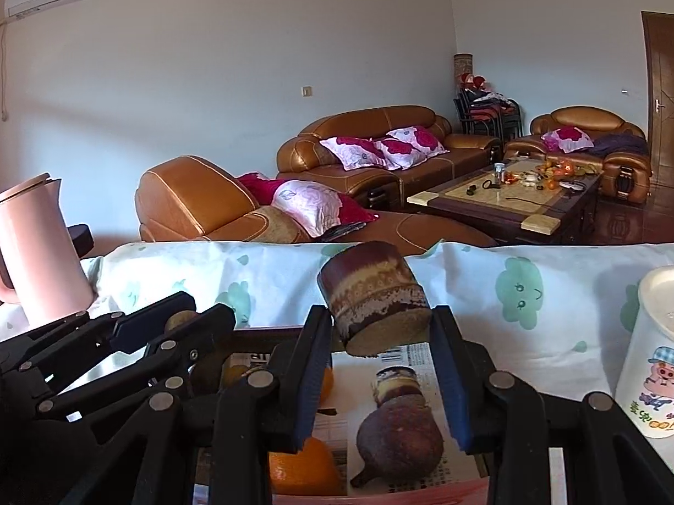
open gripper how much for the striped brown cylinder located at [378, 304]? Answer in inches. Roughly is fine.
About 1 inch.
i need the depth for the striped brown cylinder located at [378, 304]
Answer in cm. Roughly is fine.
The camera is 10 centimetres from the striped brown cylinder located at [378, 304].
